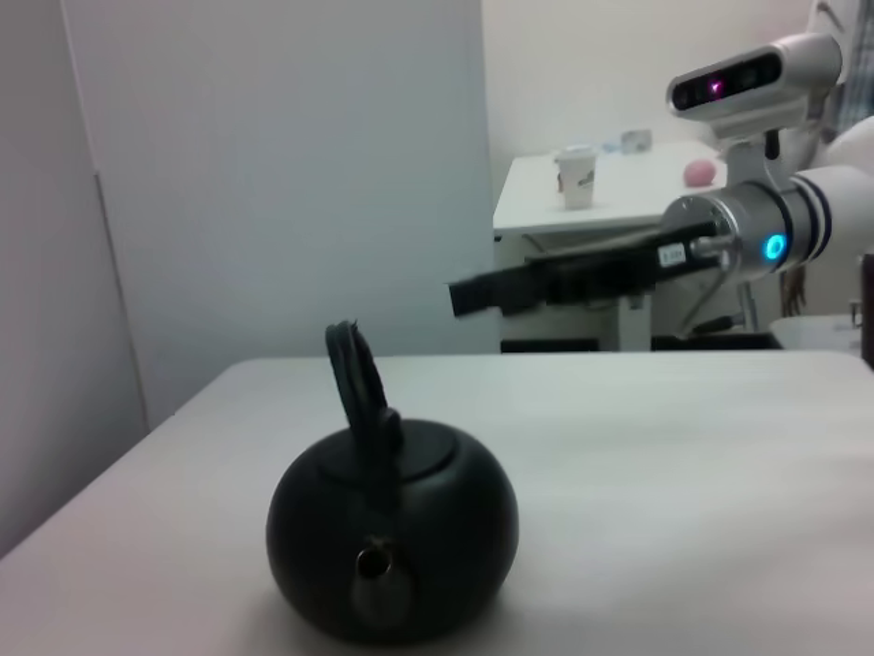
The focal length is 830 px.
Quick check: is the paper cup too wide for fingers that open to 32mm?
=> Yes.
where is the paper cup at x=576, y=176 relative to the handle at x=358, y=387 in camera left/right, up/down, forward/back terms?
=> Right: 353mm, up: 357mm and forward: 1353mm.
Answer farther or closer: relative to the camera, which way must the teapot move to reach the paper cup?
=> Farther.
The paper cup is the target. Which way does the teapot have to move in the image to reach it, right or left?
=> Right.
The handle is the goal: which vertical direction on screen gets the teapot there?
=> Up.
